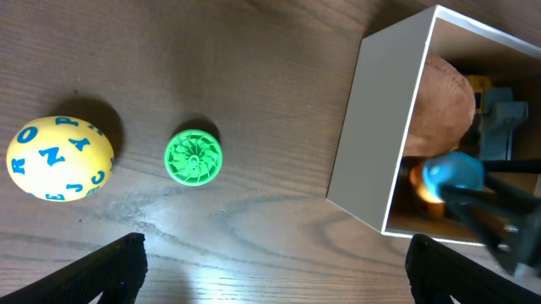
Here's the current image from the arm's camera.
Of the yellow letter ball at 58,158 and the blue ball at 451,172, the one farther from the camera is the blue ball.
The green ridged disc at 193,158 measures 0.05 metres across.
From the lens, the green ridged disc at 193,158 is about 0.25 metres away.
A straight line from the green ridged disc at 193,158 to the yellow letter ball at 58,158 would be 0.10 metres long.
